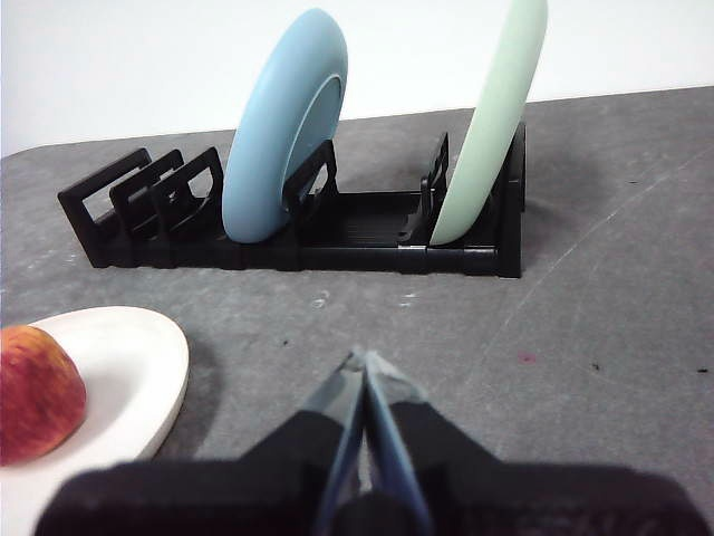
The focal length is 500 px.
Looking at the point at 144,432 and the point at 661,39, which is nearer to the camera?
the point at 144,432

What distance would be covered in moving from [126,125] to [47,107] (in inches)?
5.97

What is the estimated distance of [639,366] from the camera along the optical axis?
27.9 centimetres

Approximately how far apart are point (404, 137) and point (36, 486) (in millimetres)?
533

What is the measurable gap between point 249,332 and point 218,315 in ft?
0.131

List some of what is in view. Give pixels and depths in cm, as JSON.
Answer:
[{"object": "blue plate", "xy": [280, 139], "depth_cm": 34.8}, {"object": "apple", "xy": [34, 393], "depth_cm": 26.8}]

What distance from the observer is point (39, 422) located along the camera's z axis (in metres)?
0.270

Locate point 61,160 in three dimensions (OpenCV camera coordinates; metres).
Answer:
(-0.508, -0.177, 0.845)

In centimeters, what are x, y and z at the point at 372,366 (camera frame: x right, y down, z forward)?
(0.1, 2.4, 11.8)

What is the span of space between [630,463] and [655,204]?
0.260 metres

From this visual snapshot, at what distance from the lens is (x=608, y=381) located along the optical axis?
0.274 m

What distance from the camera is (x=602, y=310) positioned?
12.63 inches

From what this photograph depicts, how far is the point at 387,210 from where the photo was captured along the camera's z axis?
1.591 feet

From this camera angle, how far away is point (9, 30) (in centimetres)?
82.0

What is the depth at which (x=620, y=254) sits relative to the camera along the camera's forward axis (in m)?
0.369

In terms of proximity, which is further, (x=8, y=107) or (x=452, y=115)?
(x=8, y=107)

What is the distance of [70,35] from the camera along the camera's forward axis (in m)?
0.803

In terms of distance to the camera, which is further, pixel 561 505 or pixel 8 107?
pixel 8 107
